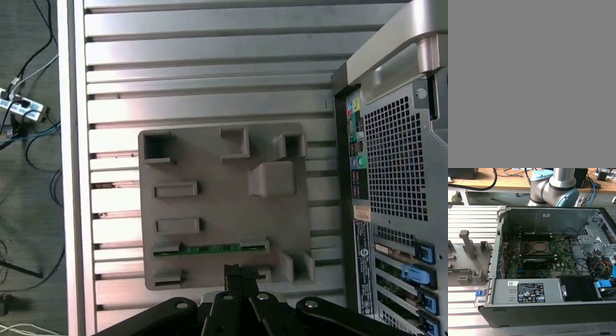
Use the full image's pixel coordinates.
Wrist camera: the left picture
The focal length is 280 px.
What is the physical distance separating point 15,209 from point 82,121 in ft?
3.526

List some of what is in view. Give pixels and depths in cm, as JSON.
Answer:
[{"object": "grey fixture tray", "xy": [210, 161], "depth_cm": 36.1}]

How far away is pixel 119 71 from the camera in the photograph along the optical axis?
1.220ft

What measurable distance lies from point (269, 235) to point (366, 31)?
0.310 m

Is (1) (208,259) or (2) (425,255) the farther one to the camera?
(1) (208,259)

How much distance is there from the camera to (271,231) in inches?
14.16

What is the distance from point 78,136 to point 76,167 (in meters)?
0.041

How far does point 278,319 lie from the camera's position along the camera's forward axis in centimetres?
9.5

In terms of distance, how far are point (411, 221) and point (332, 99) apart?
0.190 m

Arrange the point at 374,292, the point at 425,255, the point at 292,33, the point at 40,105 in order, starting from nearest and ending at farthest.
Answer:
1. the point at 425,255
2. the point at 374,292
3. the point at 292,33
4. the point at 40,105

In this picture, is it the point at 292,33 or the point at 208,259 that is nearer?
the point at 208,259

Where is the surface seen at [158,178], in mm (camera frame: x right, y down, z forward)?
(-84, 9, 357)

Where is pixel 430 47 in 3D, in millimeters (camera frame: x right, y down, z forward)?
(162, -97, 213)

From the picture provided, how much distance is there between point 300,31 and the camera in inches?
14.98

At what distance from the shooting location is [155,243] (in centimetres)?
35.2

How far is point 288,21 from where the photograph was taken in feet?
1.237

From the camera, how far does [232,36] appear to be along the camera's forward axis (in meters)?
0.379

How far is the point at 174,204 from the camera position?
0.356 metres
